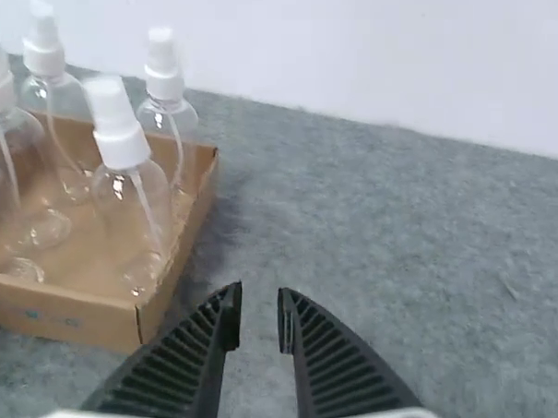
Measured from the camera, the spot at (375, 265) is 32 cm away.
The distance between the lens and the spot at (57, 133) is 30 cm.
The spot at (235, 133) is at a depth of 43 cm.
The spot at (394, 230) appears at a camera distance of 35 cm.
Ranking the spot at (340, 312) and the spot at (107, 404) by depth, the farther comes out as the spot at (340, 312).
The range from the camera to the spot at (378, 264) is 32 cm.
